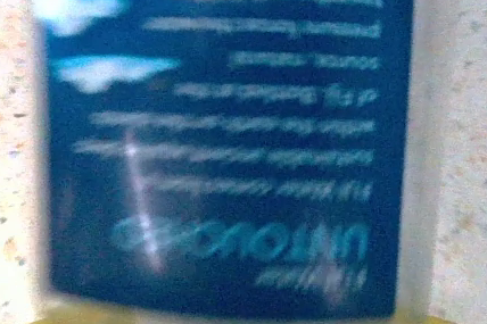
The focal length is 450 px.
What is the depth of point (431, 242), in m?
0.10
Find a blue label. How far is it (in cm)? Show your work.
Pixel: (245, 225)
Edge pixels: (48, 95), (407, 98)
Size in the image = √((407 - 48)² + (98 - 95)²) = 359 px
Physical size ≈ 4.3 cm
Depth = focal length × physical size / size in the image = 450 × 4.3 / 359 = 5.4 cm
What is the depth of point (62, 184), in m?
0.05
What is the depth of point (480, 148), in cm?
10.1
